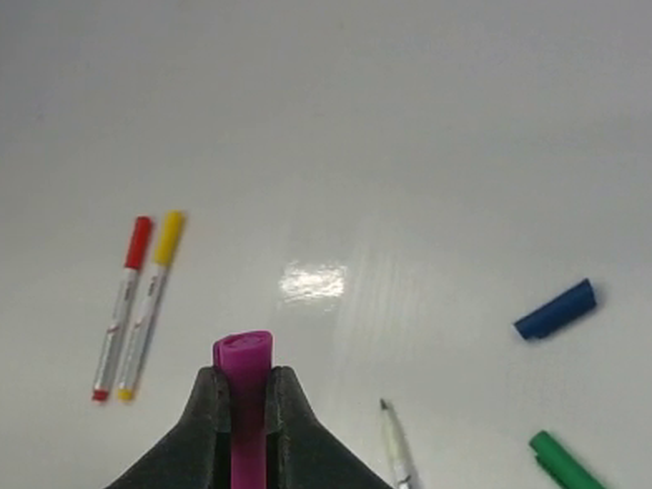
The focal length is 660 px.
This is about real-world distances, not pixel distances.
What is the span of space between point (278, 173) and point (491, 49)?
154mm

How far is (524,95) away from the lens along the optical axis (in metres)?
0.40

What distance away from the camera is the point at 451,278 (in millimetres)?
375

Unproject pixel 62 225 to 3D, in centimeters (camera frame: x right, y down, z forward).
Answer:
(-22.5, -1.7, 54.1)

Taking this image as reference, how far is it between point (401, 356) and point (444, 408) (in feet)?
0.12

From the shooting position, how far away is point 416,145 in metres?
0.42

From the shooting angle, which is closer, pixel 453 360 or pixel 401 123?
pixel 453 360

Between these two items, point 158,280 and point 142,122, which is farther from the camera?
point 142,122

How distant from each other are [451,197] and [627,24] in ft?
0.43

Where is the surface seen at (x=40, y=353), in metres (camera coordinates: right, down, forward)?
(-0.228, 0.086, 0.495)

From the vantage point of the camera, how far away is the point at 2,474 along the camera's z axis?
1.526 ft

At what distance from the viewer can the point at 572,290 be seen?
336 millimetres

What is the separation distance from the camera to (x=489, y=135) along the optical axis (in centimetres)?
40.0

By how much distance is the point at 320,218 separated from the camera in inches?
16.90

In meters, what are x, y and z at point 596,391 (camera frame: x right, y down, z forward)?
(0.129, 0.071, 0.321)

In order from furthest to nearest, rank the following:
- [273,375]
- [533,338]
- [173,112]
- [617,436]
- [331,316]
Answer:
[173,112] > [331,316] > [533,338] > [617,436] > [273,375]

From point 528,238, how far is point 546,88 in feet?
0.30

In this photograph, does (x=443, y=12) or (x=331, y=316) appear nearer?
(x=331, y=316)

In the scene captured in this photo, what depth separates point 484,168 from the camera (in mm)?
392

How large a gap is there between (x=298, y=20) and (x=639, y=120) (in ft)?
0.83

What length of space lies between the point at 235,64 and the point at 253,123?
0.07 meters

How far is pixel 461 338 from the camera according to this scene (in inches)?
14.11

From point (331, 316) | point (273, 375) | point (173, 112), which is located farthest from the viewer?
point (173, 112)
